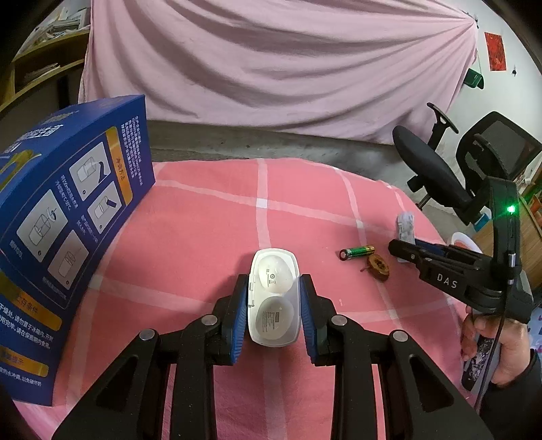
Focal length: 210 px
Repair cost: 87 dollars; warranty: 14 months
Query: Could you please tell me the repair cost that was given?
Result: 87 dollars
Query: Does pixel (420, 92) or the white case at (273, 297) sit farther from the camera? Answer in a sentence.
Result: Looking at pixel (420, 92) and the white case at (273, 297), the one further back is pixel (420, 92).
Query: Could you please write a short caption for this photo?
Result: Small objects are spread over a pink striped surface as grippers reach in.
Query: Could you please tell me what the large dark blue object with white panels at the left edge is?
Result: A box
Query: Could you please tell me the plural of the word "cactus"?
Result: Cacti or cactuses
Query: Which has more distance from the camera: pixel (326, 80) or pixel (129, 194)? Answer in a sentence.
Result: Measured from the camera, the farther of pixel (129, 194) and pixel (326, 80) is pixel (326, 80).
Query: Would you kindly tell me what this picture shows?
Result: It shows a pink surface with a few items on it, black gripper jaws in the foreground, a hand at the right and office chairs in the background.
